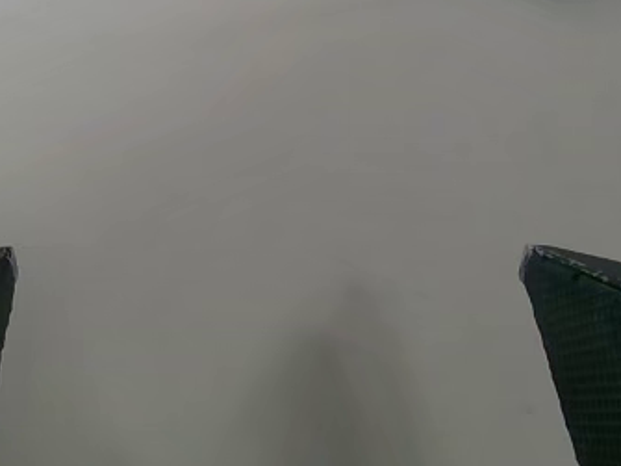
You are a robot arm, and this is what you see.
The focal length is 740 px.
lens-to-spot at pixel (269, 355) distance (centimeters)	12.3
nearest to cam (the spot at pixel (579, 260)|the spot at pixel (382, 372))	spot at pixel (579, 260)
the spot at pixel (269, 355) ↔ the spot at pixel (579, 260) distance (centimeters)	5.2
